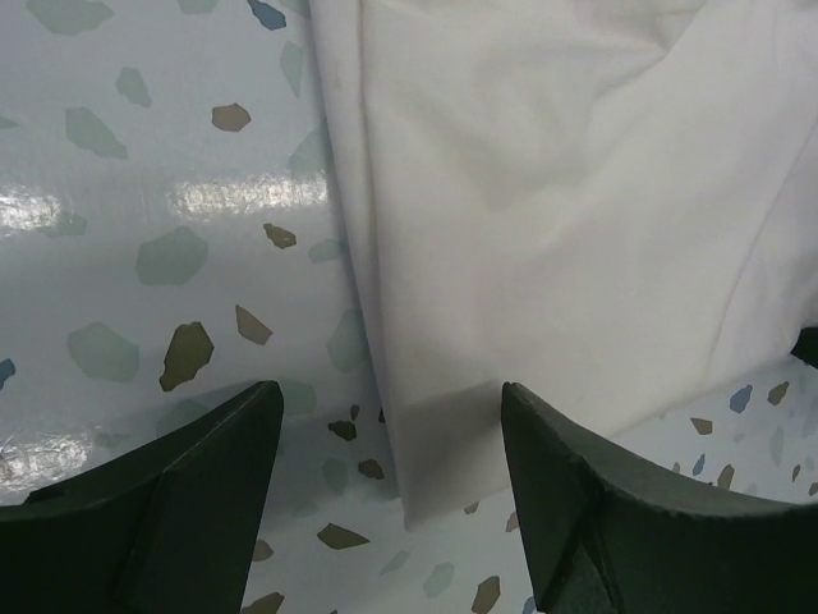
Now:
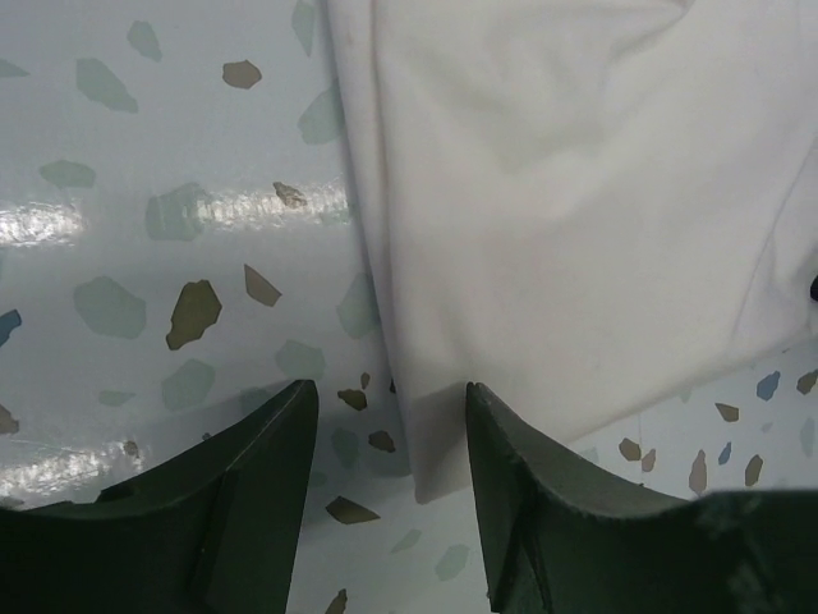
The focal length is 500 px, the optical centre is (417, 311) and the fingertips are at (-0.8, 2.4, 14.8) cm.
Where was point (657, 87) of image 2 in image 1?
[639, 122]
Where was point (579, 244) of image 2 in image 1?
[561, 277]
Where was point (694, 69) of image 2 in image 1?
[674, 103]
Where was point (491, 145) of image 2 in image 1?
[477, 184]
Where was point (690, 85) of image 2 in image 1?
[671, 118]
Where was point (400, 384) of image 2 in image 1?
[388, 400]
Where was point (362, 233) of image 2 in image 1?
[351, 270]
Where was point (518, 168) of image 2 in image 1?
[504, 205]
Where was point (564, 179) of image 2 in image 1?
[547, 215]
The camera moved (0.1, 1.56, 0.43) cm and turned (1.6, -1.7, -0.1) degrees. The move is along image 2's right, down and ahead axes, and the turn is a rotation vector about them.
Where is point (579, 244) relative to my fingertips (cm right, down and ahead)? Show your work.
Same point in image 1: (561, 277)
Lens distortion: small
Corrected for the turn = (561, 277) rotated by (-1.6, 1.7, 0.1) degrees = (577, 291)
Disparity in y = 291 - 244 = 47 px
Pixels from centre = 291 - 311 = -20 px
Depth = (focal length · move down - pixels from centre · move ahead) / disparity = (500 · 1.56 - (-20) · 0.43) / 47 = (780 - (-8.6)) / 47 = 788.6 / 47 = 16.8 cm
Right of the camera = (x - centre x) · depth / focal length = (579 - 417) · 16.8 / 500 = 5.4 cm
Down from the camera = (y - centre y) · depth / focal length = (244 - 311) · 16.8 / 500 = -2.3 cm
Offset = (right, down, depth) - fingertips = (5.4, -2.3, 16.8) - (-0.8, 2.4, 14.8) = (6.2, -4.7, 2.0) cm
Between the fingers? no
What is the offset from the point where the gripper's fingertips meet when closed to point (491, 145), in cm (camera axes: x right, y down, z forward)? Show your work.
Same point in image 1: (477, 184)
Lens distortion: small
Corrected for the turn = (477, 184) rotated by (-1.6, 1.7, 0.1) degrees = (492, 198)
Disparity in y = 198 - 145 = 53 px
Pixels from centre = 198 - 311 = -113 px
Depth = (focal length · move down - pixels from centre · move ahead) / disparity = (500 · 1.56 - (-113) · 0.43) / 53 = (780 - (-48.59)) / 53 = 828.59 / 53 = 15.6 cm
Right of the camera = (x - centre x) · depth / focal length = (491 - 417) · 15.6 / 500 = 2.3 cm
Down from the camera = (y - centre y) · depth / focal length = (145 - 311) · 15.6 / 500 = -5.2 cm
Offset = (right, down, depth) - fingertips = (2.3, -5.2, 15.6) - (-0.8, 2.4, 14.8) = (3.1, -7.6, 0.8) cm
Between the fingers? no
